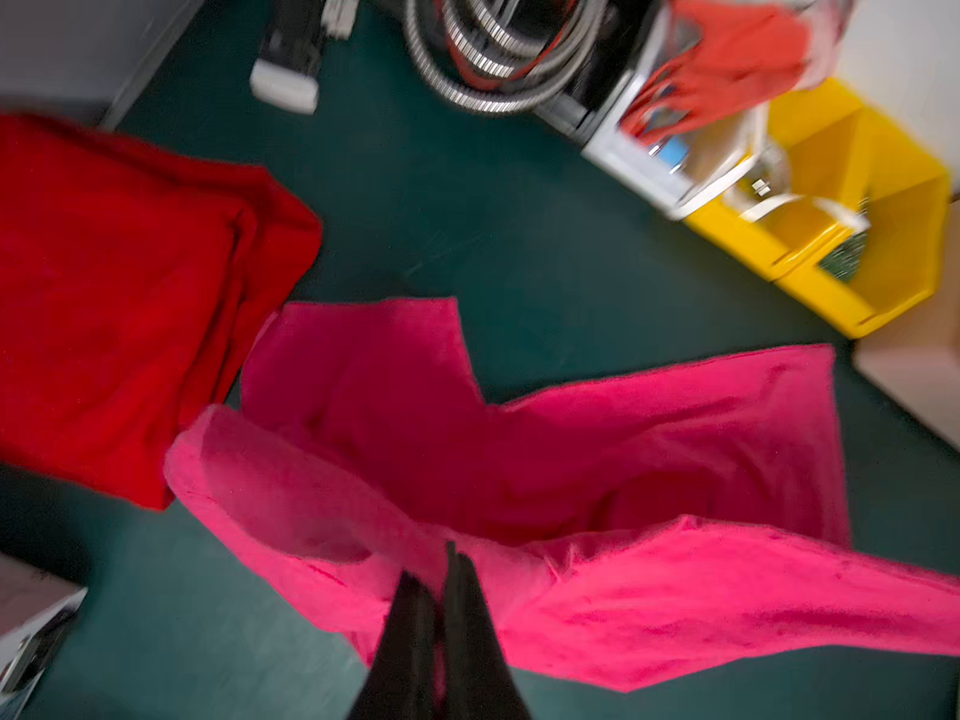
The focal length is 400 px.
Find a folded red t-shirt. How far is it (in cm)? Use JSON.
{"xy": [58, 300], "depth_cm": 26.3}
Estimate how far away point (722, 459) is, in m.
0.40
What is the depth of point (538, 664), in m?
0.32
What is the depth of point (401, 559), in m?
0.09
